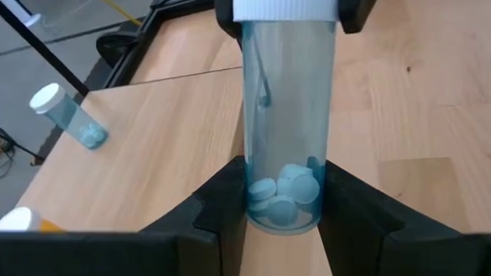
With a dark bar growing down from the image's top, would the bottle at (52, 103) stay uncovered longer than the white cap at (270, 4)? yes
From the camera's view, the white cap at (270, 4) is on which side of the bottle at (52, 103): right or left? right
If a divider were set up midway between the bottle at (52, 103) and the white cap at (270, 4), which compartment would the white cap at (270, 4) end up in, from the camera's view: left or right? right
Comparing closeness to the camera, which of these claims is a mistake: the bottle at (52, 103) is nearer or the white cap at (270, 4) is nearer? the bottle is nearer
